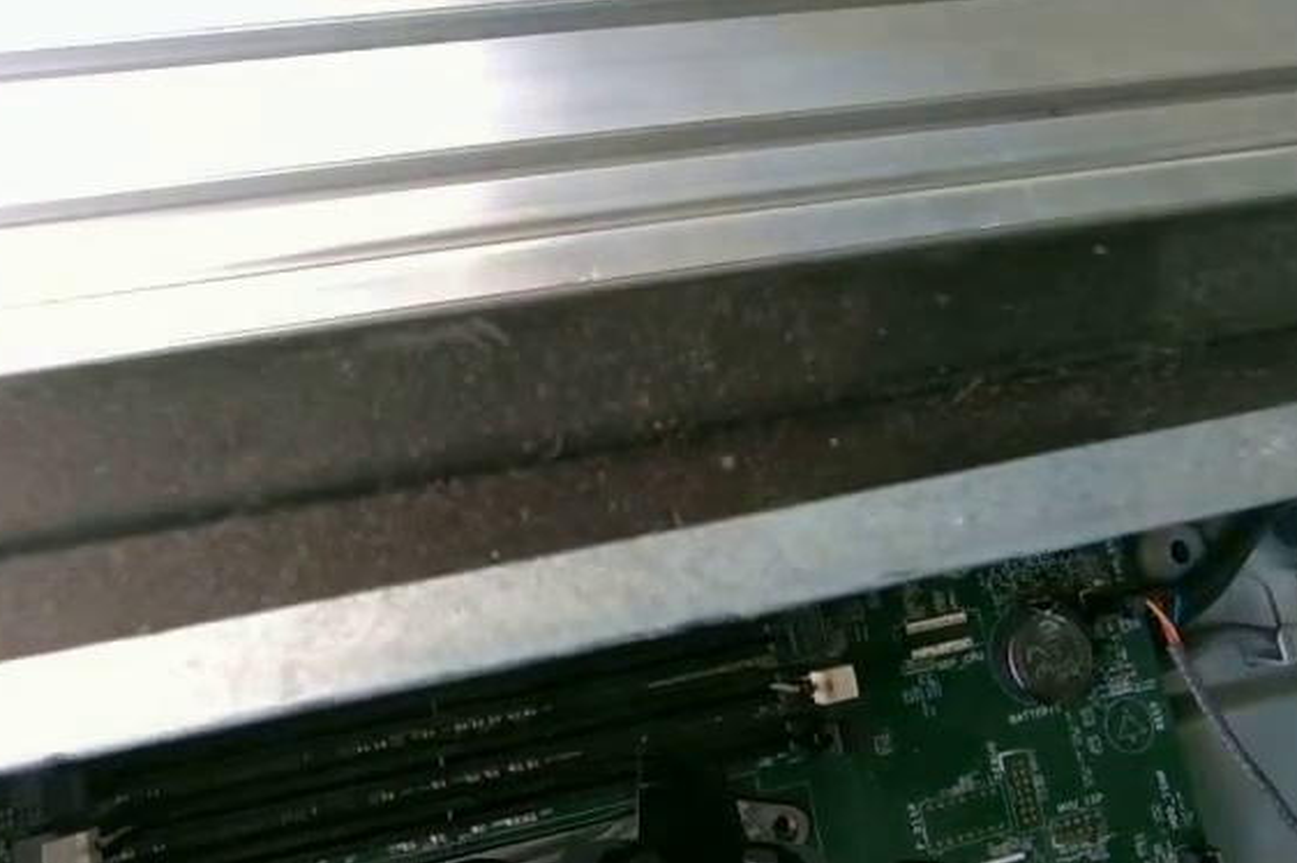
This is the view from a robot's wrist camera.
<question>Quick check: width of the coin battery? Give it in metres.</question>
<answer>0.024</answer>
